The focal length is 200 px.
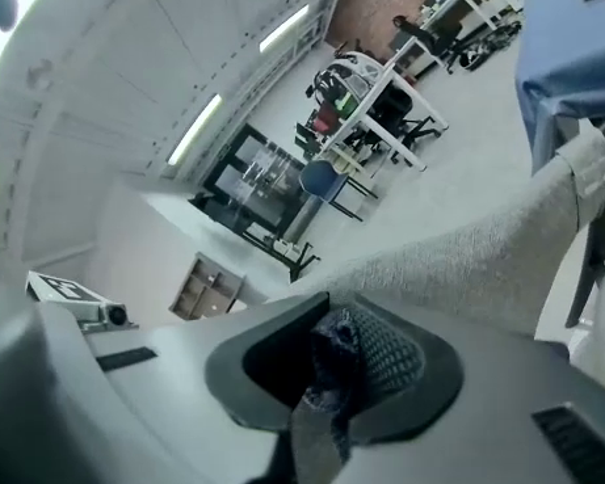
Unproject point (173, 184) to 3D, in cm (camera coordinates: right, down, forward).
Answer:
(-241.4, -95.2, 336.1)

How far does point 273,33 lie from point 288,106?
2008 mm

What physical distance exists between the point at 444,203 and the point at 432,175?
0.37 meters

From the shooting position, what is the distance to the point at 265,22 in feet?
6.87

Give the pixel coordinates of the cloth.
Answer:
(337,337)

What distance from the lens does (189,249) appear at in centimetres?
236.2

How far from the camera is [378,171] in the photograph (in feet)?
7.65

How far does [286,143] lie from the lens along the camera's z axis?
429.8 centimetres

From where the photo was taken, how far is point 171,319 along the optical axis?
248.5 centimetres

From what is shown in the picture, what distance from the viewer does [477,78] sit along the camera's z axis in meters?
1.03

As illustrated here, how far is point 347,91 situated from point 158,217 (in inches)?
99.06

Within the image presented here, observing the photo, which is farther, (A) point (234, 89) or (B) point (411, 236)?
(A) point (234, 89)

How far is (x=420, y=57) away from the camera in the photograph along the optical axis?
2374 millimetres

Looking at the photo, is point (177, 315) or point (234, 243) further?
point (234, 243)

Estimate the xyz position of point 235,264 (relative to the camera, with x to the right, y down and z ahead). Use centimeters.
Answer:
(-85.2, 29.6, 257.9)

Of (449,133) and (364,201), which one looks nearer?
(449,133)

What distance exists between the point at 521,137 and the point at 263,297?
278.2cm

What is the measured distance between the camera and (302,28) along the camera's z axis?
8.878ft
